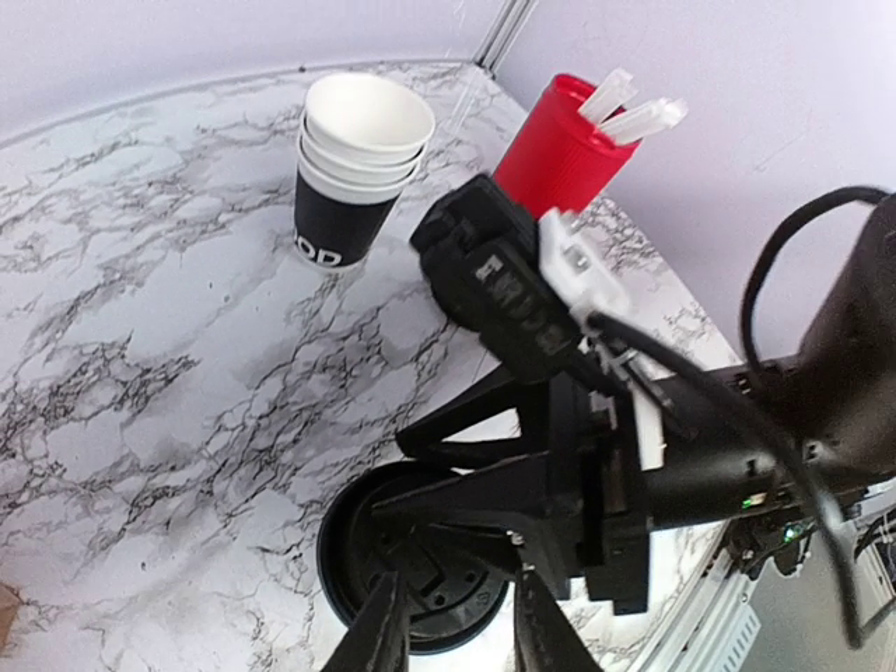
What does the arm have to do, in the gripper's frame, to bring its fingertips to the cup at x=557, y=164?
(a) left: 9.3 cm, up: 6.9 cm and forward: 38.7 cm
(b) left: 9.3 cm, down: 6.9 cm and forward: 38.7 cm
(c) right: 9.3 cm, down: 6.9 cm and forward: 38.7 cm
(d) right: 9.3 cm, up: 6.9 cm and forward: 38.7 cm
d
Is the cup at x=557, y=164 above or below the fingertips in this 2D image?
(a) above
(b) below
a
